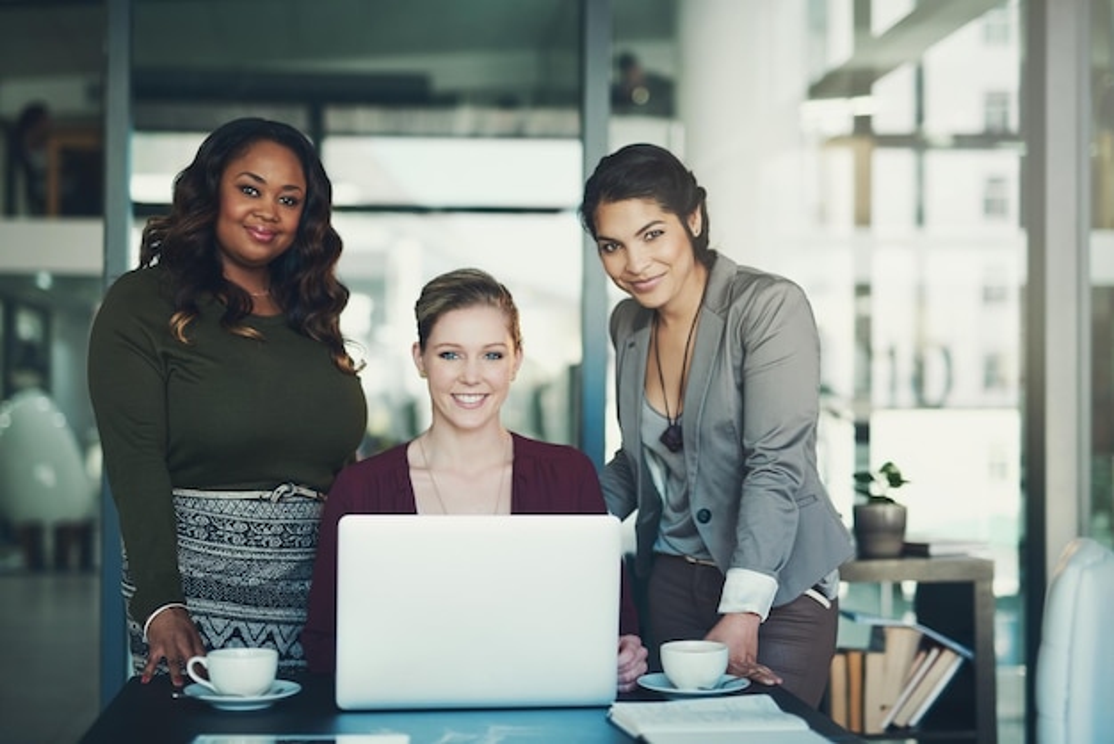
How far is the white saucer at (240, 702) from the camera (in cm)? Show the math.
Edge pixels: (182, 695), (301, 689)
Actual size: about 17.4 cm
Size in pixels = sqrt((301 - 182)^2 + (695 - 689)^2) = 119 px
Focal length: about 1540 px
Distance from the camera = focal length * actual size / size in pixels = 1540 * 17.4 / 119 = 225.2 cm
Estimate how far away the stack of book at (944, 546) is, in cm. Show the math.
Edge pixels: (902, 547), (987, 547)
Actual size: about 23.6 cm
Size in pixels = 987 - 902 = 85 px
Distance from the camera = focal length * actual size / size in pixels = 1540 * 23.6 / 85 = 427.6 cm
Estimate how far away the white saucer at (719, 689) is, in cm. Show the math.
Edge pixels: (637, 682), (750, 685)
Actual size: about 17.5 cm
Size in pixels = sqrt((750 - 637)^2 + (685 - 682)^2) = 113 px
Distance from the camera = focal length * actual size / size in pixels = 1540 * 17.5 / 113 = 238.5 cm
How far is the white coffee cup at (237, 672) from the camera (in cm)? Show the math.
Edge pixels: (186, 671), (277, 671)
Actual size: about 13.2 cm
Size in pixels = 277 - 186 = 91 px
Distance from the camera = focal length * actual size / size in pixels = 1540 * 13.2 / 91 = 223.4 cm
